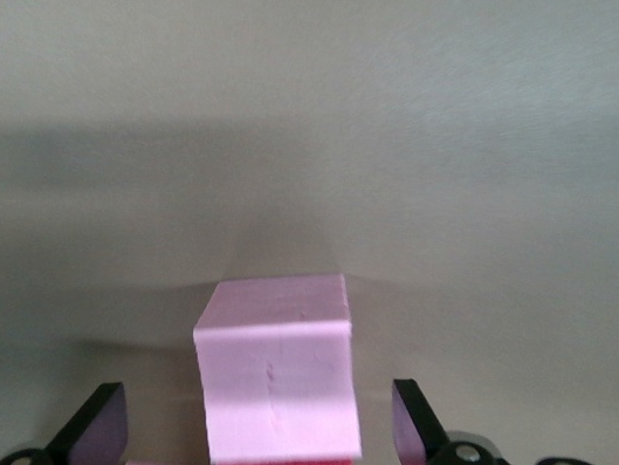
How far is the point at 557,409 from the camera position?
248mm

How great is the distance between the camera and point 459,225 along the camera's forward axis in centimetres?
22.5

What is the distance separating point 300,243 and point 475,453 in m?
0.137

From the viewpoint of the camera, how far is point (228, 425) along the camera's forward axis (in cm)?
18.6

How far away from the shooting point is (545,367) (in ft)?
0.795

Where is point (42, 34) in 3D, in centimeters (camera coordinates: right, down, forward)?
(-12.6, -9.3, 20.5)

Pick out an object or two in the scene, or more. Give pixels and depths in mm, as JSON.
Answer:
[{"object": "pale pink block", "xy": [276, 375], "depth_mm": 181}]

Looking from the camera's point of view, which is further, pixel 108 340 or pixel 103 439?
pixel 108 340

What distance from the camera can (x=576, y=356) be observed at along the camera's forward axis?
0.241m

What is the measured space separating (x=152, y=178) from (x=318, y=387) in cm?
12.6

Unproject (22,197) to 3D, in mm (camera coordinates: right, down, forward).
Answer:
(-146, -18, 222)

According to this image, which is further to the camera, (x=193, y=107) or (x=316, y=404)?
(x=193, y=107)

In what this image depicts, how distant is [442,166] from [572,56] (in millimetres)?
74

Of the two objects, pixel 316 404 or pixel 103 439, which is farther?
pixel 316 404

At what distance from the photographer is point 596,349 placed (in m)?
0.240

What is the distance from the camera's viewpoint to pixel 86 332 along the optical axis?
23.6 cm

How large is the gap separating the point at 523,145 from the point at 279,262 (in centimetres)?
13.0

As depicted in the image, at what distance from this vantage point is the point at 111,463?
0.445 ft
